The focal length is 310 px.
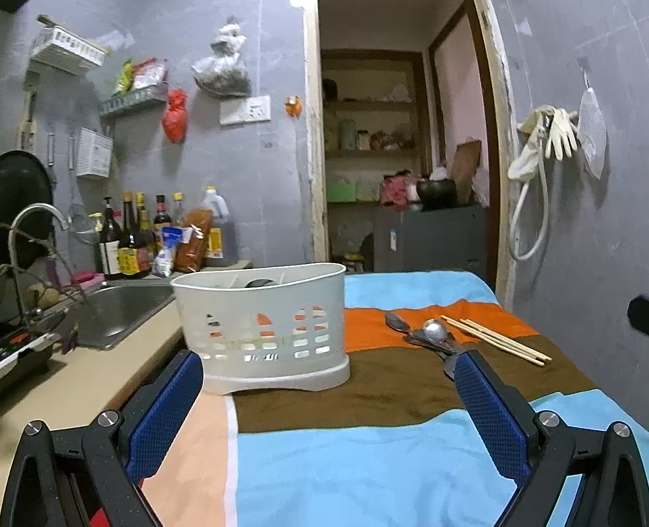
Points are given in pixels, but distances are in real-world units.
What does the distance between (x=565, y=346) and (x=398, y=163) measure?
1.82 metres

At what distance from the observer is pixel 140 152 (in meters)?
0.94

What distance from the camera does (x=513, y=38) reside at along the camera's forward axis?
81.0cm

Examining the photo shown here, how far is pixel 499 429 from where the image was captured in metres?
0.07

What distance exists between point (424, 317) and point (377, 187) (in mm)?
1885

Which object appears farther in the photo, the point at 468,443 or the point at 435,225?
the point at 435,225

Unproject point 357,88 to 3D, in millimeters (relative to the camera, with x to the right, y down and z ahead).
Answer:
(258, -1379, 2129)

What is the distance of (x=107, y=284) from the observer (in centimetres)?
76.2

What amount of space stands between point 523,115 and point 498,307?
86.6 centimetres

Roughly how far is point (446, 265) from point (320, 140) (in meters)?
0.86

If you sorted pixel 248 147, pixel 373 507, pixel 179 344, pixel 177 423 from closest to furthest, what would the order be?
pixel 177 423, pixel 373 507, pixel 179 344, pixel 248 147

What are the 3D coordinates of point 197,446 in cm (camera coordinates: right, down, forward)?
(-11.3, 16.3, 22.0)

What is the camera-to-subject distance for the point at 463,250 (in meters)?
1.40

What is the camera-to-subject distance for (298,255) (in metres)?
1.03

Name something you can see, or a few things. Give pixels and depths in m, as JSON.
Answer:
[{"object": "white utensil basket", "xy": [266, 324], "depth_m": 0.297}, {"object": "striped cloth", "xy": [373, 479], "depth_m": 0.186}]

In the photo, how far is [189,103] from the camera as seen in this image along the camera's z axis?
0.90m

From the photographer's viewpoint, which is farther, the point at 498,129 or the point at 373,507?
the point at 498,129

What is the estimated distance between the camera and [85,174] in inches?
28.71
